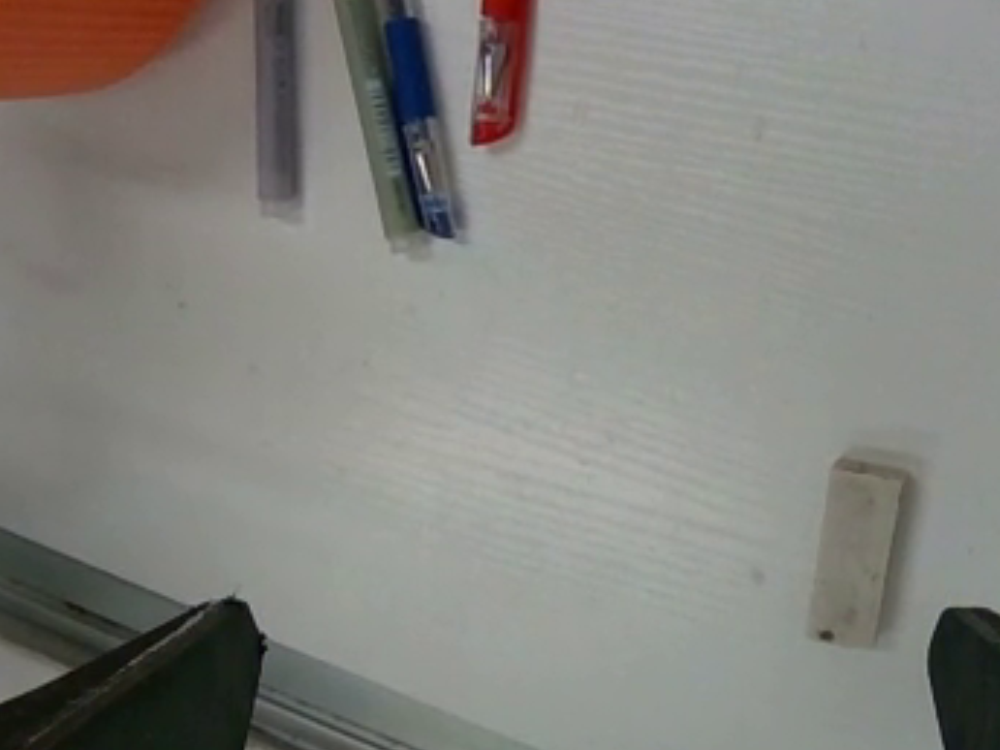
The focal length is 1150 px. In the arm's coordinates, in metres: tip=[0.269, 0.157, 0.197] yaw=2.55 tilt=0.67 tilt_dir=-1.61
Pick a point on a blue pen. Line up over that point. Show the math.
Blue pen: pixel (405, 39)
Where the gripper would land: (862, 356)
Offset right in the image ≈ -0.137 m
Offset up in the image ≈ 0.087 m
Image right, in the arm's axes = (cos(yaw), sin(yaw)) = (cos(2.55), sin(2.55)) = (-0.830, 0.558)
Image up, in the arm's axes = (-sin(yaw), cos(yaw)) = (-0.558, -0.830)
Move = offset right × image right + offset up × image up = -0.137 × (-0.830, 0.558) + 0.087 × (-0.558, -0.830) = (0.065, -0.149) m
New position = tip + move = (0.269, 0.157) + (0.065, -0.149) = (0.334, 0.008) m
Length of the move = √(0.065² + (-0.149)²) = 0.163 m
Lined up before the move (within 0.02 m)? 0.163 ≥ 0.02, so no
